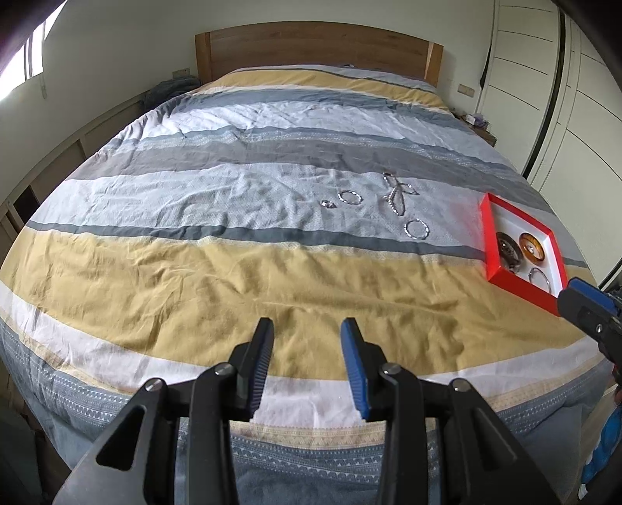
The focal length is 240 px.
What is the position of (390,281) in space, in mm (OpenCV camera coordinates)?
(101, 24, 280)

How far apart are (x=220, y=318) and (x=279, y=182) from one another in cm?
25.5

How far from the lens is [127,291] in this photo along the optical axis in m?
0.245

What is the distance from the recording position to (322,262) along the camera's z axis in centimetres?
28.8

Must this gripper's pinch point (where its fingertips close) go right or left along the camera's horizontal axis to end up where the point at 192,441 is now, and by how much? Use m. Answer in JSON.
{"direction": "left", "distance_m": 0.030}

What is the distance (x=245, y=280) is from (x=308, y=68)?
1.465 m

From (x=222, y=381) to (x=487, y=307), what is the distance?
327mm

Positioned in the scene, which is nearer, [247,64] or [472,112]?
[247,64]

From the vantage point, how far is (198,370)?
197 millimetres

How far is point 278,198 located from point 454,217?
0.304 meters

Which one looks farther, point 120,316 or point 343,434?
point 120,316

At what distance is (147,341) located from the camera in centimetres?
21.2

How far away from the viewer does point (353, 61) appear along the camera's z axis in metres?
1.244

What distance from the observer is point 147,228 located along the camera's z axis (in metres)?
0.317

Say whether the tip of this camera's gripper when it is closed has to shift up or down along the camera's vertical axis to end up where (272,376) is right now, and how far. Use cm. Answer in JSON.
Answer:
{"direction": "down", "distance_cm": 7.1}

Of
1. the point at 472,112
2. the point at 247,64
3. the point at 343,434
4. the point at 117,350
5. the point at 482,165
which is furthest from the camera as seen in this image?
the point at 472,112

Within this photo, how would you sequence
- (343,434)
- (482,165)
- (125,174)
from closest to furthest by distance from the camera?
(343,434)
(125,174)
(482,165)

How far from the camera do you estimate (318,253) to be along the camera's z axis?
11.75 inches

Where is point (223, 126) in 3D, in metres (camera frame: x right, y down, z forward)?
(-0.255, -0.409, 0.608)

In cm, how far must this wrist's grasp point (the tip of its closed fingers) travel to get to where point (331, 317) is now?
11.6

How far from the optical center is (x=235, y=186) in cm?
38.1

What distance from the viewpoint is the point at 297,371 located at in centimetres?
20.5

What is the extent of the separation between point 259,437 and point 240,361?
13.5cm

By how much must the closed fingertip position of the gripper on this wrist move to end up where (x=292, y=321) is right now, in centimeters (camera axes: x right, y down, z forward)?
(-1.6, 2.5, 10.6)

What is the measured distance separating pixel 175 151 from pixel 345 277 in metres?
0.540

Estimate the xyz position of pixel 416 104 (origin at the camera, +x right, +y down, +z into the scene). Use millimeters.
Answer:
(624, -901, 1045)

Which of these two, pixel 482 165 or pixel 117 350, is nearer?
pixel 117 350
